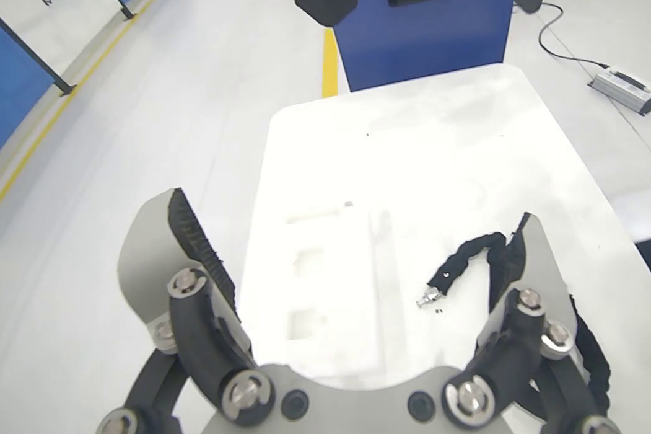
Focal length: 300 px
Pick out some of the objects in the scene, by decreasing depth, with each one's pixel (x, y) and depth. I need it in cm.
black sleeved cable: [456, 263], 42.6 cm
black sleeved cable: [595, 363], 32.4 cm

